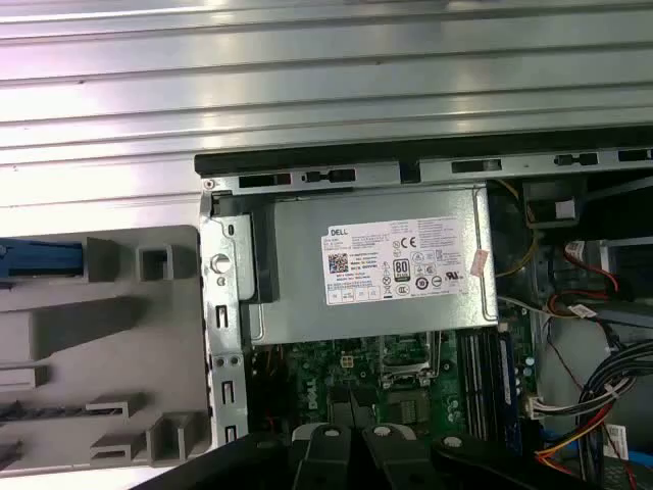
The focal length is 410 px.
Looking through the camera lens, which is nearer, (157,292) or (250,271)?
(250,271)

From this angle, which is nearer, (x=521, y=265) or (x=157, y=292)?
(x=521, y=265)

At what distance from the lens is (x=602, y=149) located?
0.711ft

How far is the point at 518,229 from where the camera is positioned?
369 millimetres

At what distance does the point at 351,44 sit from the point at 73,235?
1.039 ft

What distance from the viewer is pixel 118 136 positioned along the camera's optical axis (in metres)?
0.380

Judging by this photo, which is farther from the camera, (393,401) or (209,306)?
(393,401)

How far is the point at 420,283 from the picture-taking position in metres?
0.220

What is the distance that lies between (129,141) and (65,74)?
90 mm

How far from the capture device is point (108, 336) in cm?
36.3

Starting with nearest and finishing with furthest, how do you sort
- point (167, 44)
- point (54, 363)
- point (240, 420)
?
point (240, 420) < point (54, 363) < point (167, 44)

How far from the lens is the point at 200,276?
1.220 ft

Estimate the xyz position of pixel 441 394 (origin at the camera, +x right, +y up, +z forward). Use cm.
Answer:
(10.4, -12.8, 35.7)

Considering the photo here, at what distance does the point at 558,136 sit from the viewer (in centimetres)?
21.4

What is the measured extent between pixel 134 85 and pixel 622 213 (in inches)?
16.51

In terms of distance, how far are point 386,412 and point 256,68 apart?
0.340m

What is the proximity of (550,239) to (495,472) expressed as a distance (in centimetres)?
28.8

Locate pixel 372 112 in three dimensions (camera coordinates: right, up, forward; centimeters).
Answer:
(4.7, 13.1, 38.6)

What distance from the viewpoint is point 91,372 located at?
1.184 ft

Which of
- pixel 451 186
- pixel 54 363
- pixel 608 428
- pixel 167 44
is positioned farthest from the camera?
pixel 167 44

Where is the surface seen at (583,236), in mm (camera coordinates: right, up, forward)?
(193, 10, 300)

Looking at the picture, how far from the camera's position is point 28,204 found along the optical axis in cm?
37.5

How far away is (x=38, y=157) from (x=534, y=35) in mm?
493
